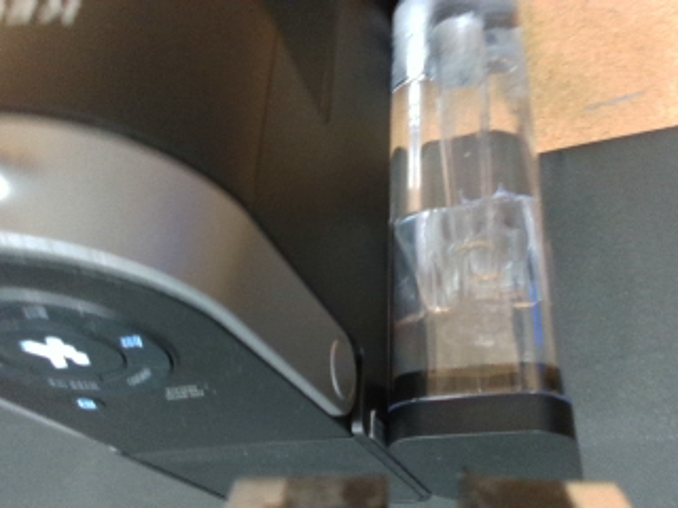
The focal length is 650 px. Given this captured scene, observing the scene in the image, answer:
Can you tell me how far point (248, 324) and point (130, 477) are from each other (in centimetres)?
43.4

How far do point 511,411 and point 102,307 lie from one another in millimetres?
162

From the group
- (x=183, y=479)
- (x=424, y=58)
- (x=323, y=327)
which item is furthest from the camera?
(x=424, y=58)

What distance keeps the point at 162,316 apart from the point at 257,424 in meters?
0.093

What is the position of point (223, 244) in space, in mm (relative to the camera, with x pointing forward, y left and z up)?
(175, 34, 2)

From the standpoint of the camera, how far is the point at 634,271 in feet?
1.606

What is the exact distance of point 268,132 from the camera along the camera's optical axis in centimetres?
21.2

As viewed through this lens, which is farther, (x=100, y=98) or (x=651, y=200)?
(x=651, y=200)

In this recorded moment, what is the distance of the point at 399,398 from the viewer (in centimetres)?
27.7

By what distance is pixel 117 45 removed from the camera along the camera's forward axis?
0.582ft

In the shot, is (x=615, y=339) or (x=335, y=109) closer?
(x=335, y=109)

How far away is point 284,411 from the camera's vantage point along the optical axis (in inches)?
9.29

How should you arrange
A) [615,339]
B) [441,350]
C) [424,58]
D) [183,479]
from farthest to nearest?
[615,339] → [424,58] → [183,479] → [441,350]

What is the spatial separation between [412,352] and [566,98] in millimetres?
314

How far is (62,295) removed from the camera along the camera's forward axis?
0.162m

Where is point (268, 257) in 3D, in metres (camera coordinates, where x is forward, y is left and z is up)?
(0.198, 0.025, -0.001)

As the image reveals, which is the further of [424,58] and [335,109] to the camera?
[424,58]

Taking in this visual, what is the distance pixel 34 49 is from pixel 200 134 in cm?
4.7

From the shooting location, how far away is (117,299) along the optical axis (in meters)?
0.164

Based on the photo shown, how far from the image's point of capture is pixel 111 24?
0.591 feet

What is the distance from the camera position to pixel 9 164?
5.92 inches

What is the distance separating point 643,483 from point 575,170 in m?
0.258

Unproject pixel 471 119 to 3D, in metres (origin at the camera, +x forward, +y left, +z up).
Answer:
(0.358, -0.067, 0.074)
